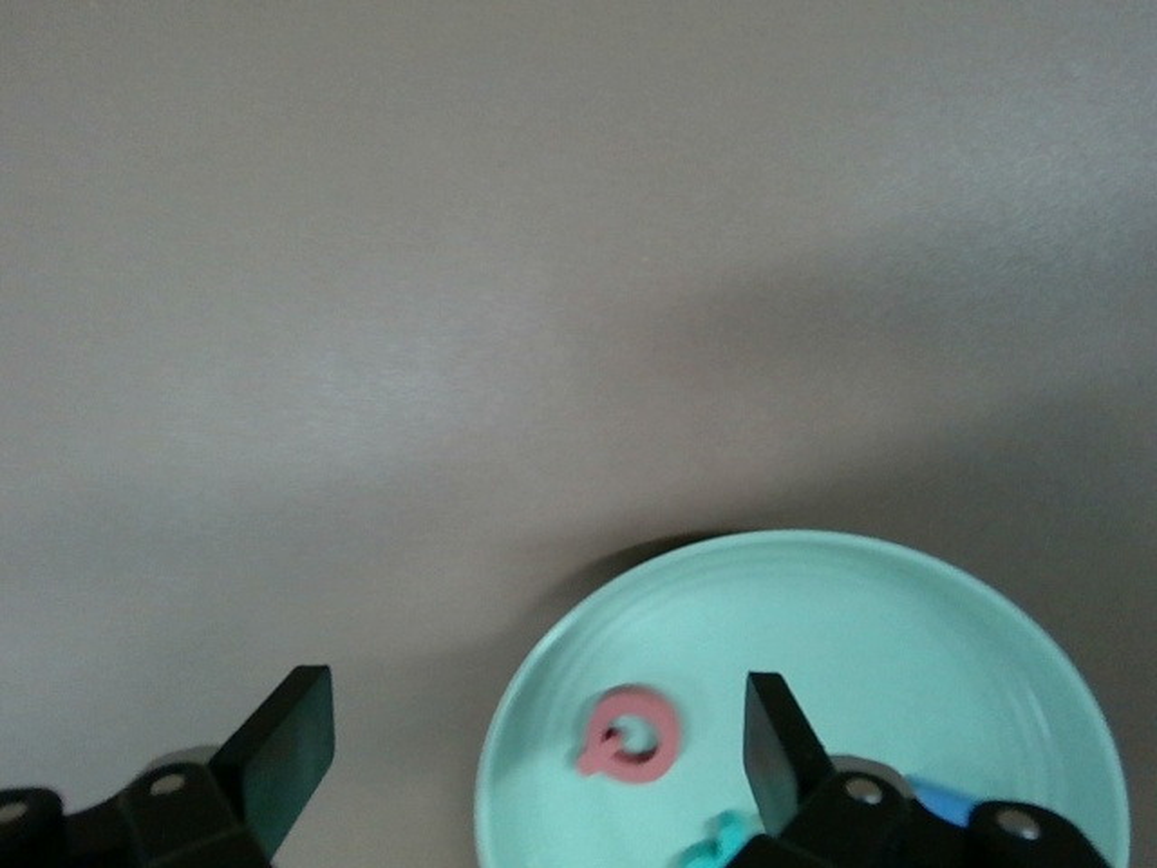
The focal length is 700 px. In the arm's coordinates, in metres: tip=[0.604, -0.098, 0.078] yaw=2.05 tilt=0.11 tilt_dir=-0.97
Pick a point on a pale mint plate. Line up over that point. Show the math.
Pale mint plate: pixel (939, 615)
Where the gripper would land: (569, 626)
Error right in the image ≈ 0.115 m
Error up in the image ≈ -0.001 m
Image right, in the arm's axes = (cos(yaw), sin(yaw)) = (cos(2.05), sin(2.05)) = (-0.461, 0.887)
Image up, in the arm's axes = (-sin(yaw), cos(yaw)) = (-0.887, -0.461)
Move = error right × image right + error up × image up = 0.115 × (-0.461, 0.887) + (-0.001) × (-0.887, -0.461) = (-0.052, 0.102) m
Target = tip + move = (0.604, -0.098) + (-0.052, 0.102) = (0.552, 0.004) m
Length of the move = √((-0.052)² + 0.102²) = 0.114 m
Already lined up (within 0.02 m)? 0.114 ≥ 0.02, so no
